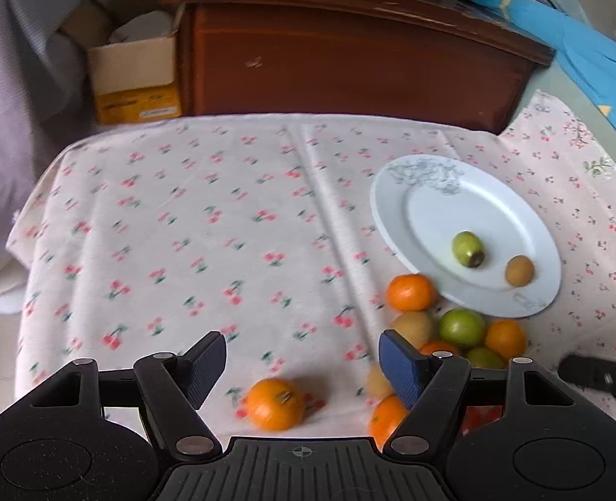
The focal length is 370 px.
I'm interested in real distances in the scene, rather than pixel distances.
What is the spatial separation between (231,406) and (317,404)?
0.165 feet

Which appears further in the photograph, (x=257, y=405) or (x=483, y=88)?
(x=483, y=88)

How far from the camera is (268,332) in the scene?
229mm

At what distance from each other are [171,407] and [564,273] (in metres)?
0.385

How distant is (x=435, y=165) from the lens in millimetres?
371

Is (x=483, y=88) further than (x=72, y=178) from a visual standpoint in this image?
Yes

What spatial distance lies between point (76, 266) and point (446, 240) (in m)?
0.302

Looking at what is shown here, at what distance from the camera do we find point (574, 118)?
357 mm

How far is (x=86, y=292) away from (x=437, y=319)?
25.2 cm

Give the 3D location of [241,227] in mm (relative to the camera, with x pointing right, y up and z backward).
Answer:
(-53, 18, -286)

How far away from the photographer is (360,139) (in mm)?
397

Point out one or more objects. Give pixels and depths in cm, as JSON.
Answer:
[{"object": "plate", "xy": [534, 230], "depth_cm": 33.4}, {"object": "green fruit", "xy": [468, 248], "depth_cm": 27.4}]

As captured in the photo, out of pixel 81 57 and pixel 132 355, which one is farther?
pixel 81 57

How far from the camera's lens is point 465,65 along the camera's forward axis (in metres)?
0.385

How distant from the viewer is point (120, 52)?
38.9cm

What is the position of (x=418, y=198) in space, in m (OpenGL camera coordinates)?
(0.106, 0.050, -0.338)

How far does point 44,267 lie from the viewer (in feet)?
0.735

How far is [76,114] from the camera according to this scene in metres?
0.429
